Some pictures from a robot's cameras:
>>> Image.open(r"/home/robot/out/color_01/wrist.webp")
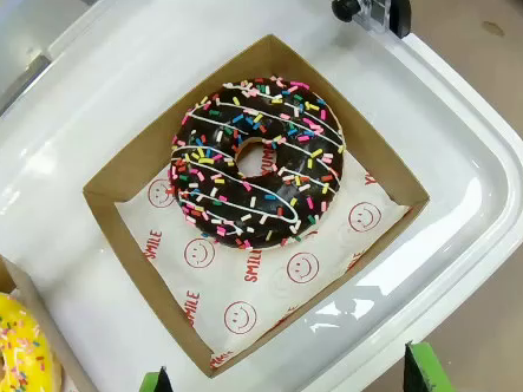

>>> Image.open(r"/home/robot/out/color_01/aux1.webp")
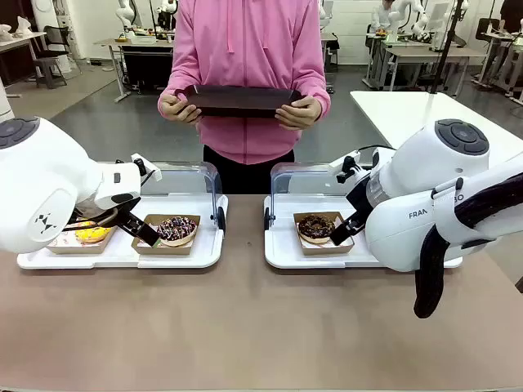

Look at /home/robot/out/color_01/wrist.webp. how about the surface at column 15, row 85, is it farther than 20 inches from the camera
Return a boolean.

False

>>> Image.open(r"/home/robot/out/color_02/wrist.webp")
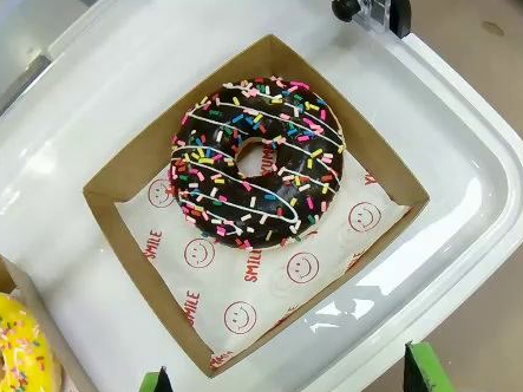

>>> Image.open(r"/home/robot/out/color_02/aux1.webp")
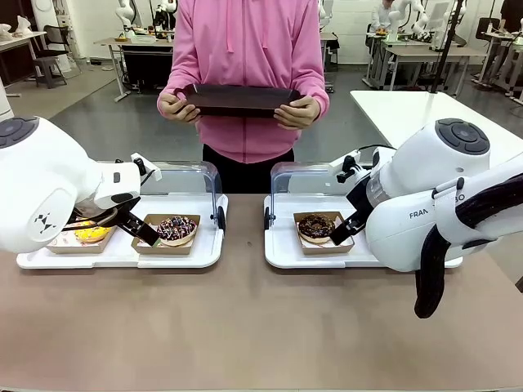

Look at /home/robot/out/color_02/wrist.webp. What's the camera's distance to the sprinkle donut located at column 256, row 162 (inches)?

9.0 inches.

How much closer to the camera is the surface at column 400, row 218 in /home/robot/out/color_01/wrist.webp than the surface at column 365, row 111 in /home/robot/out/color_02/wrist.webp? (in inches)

1.3 inches.

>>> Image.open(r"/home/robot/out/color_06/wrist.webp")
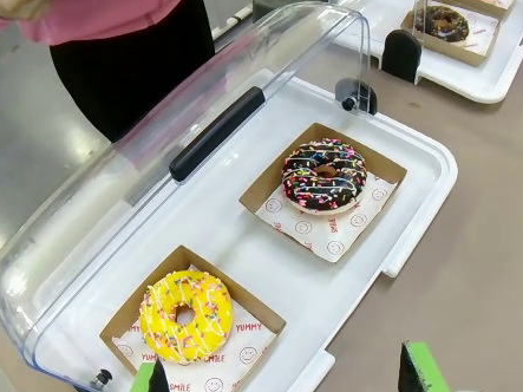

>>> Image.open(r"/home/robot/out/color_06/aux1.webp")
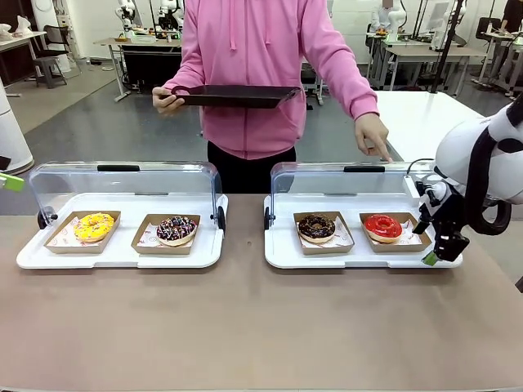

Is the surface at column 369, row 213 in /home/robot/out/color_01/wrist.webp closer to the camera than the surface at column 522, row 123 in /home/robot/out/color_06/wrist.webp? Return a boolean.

True

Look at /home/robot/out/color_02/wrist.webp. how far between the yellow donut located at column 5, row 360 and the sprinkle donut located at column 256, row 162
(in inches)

7.8 inches.

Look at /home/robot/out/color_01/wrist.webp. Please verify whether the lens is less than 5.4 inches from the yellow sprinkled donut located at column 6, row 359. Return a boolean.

False

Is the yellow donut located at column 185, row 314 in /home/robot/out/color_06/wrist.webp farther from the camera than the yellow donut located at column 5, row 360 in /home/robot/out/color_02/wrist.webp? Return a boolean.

True

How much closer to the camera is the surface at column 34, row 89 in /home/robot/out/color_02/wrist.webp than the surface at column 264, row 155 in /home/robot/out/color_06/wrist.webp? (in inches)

9.2 inches.

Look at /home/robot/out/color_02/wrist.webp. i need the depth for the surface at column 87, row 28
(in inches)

11.6 inches.

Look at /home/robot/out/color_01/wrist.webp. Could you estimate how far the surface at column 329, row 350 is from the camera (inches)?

8.3 inches.

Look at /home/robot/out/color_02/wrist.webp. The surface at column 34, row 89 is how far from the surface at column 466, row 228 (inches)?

12.3 inches.

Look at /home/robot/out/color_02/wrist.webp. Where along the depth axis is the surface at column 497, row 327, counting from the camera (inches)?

8.3 inches.

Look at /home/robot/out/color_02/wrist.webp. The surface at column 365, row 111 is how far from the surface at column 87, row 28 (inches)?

8.5 inches.

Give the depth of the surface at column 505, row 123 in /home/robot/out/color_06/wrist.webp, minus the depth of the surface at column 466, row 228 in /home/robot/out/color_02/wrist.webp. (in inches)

12.1 inches.

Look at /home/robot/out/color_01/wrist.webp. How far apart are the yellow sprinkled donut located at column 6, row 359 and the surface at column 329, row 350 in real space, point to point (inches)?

7.7 inches.

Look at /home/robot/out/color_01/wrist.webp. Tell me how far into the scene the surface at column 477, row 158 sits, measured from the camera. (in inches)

8.5 inches.

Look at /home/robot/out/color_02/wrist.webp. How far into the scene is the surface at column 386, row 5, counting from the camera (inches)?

7.7 inches.

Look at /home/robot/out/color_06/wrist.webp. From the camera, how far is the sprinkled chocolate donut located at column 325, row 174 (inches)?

18.0 inches.

